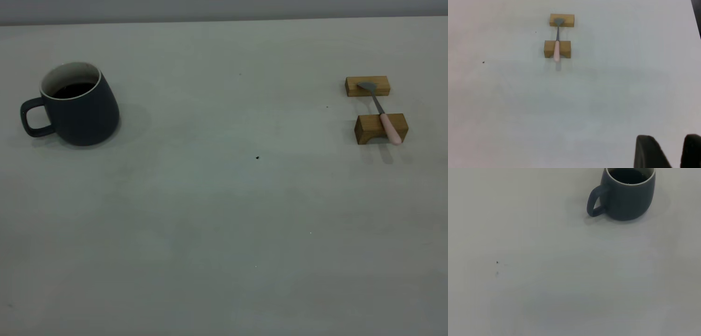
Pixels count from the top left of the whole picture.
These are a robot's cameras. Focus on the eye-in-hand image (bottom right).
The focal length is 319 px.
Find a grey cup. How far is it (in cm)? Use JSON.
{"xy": [627, 190], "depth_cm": 49.4}
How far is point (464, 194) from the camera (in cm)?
60.3
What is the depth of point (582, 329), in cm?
48.6
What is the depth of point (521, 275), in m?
0.528
